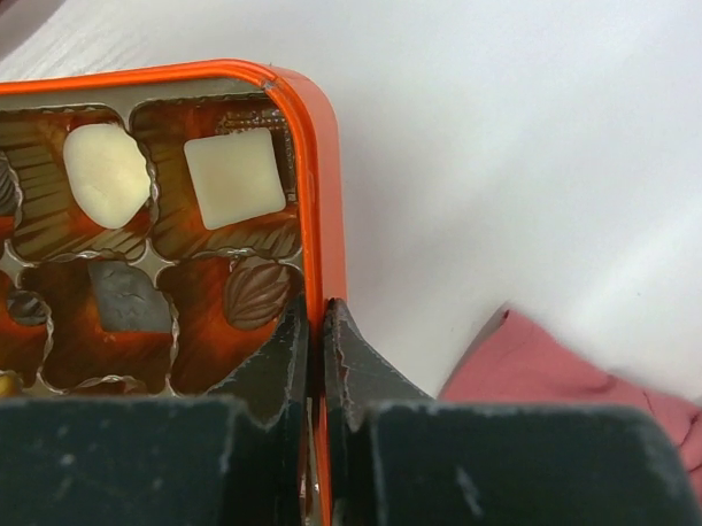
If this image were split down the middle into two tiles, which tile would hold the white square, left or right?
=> left
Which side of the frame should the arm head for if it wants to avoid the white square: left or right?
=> right
